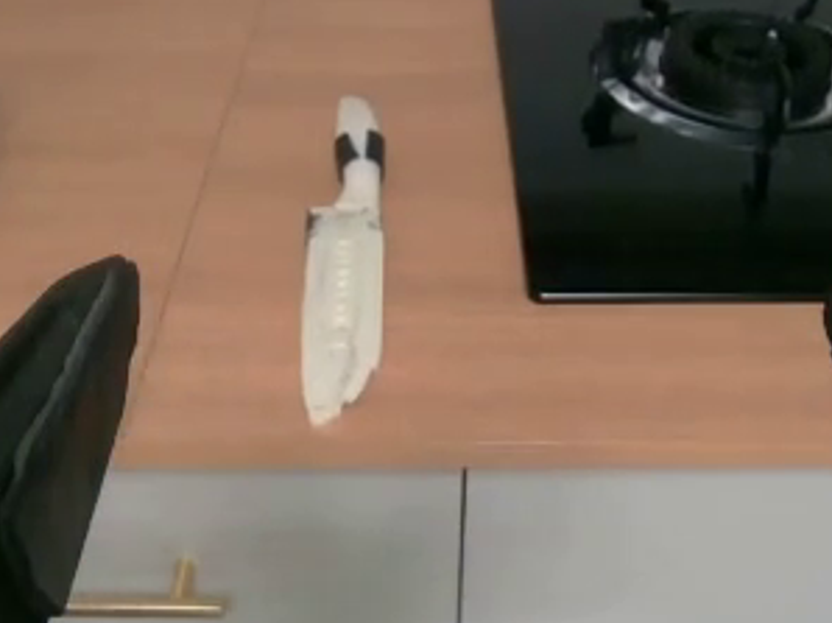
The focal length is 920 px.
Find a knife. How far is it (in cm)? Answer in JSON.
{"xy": [344, 300], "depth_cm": 44.0}
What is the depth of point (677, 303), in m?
0.439
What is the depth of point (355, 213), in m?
0.480
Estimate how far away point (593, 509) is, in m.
0.440
